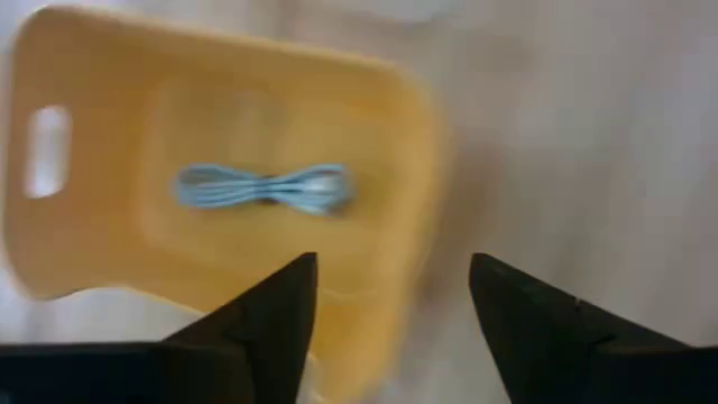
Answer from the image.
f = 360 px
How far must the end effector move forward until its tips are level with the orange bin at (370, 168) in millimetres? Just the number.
124

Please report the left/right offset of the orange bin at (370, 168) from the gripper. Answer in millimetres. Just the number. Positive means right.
-5

